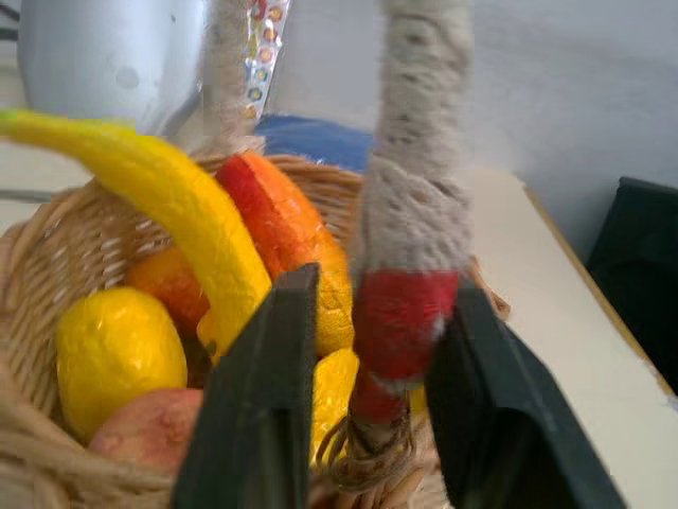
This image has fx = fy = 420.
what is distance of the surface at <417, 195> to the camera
About 6.7 centimetres.
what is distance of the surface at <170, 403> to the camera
About 15.5 centimetres.
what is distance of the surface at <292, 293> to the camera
About 7.4 centimetres.
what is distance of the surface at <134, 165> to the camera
About 16.4 centimetres.
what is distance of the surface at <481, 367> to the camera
About 6.1 centimetres.
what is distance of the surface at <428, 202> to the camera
About 6.7 centimetres.
